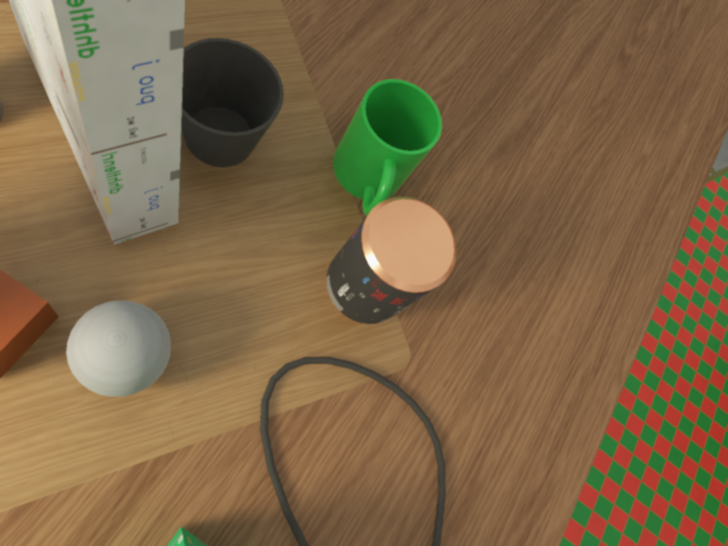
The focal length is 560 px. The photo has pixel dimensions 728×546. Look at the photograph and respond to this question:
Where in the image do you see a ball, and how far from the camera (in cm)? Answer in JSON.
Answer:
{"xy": [118, 348], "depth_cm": 36.2}

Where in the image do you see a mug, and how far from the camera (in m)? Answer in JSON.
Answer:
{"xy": [396, 126], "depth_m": 0.525}

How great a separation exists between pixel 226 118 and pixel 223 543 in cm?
35.1

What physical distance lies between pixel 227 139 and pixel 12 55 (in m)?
0.21

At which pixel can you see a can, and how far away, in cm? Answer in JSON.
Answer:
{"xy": [391, 260], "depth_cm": 39.4}

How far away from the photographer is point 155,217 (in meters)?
0.43

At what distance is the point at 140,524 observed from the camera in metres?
0.39

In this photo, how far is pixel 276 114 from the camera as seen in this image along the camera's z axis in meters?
0.44

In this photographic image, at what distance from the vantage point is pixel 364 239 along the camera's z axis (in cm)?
39.6

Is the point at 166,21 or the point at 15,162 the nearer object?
the point at 166,21

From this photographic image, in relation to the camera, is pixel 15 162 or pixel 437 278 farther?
pixel 15 162

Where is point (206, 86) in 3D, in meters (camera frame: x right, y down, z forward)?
(-0.136, -0.160, 0.482)

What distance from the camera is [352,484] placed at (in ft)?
1.47

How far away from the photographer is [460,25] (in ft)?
2.10

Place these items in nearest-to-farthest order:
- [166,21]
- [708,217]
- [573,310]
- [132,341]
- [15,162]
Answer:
1. [166,21]
2. [132,341]
3. [15,162]
4. [573,310]
5. [708,217]

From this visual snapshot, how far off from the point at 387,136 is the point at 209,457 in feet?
1.07

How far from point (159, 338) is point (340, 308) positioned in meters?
0.15

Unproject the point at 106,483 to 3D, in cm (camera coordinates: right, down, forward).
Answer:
(-18.1, 14.8, 39.4)

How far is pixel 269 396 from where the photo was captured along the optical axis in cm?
44.2

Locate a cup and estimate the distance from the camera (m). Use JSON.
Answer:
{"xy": [227, 100], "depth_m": 0.502}

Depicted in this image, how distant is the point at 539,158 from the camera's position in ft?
2.02
